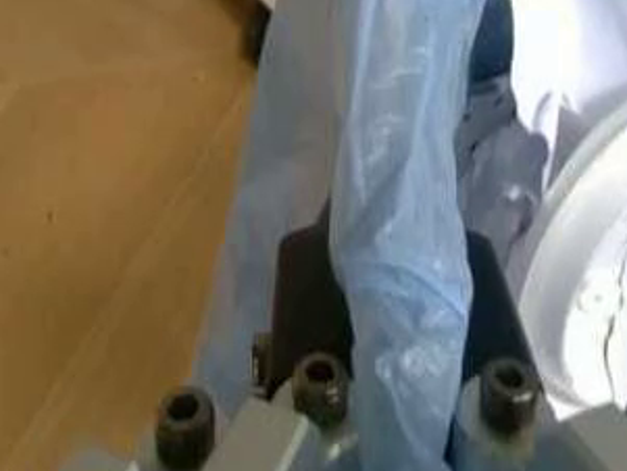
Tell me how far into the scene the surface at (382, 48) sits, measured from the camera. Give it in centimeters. Estimated at 10.8 centimeters.
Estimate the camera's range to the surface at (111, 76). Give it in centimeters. It's roughly 51.9 centimeters from the lens.
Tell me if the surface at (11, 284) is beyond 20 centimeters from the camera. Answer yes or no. Yes
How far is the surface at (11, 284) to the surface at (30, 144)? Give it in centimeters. I get 8.2 centimeters.
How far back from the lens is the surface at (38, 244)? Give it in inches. 18.6 inches, roughly.
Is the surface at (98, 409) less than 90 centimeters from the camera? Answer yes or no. Yes
